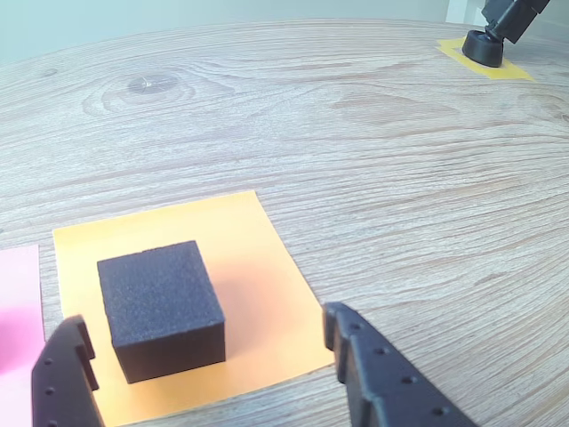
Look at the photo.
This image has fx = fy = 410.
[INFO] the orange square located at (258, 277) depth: 9.6 in
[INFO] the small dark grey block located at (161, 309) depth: 7.0 in
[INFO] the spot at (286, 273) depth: 9.7 in
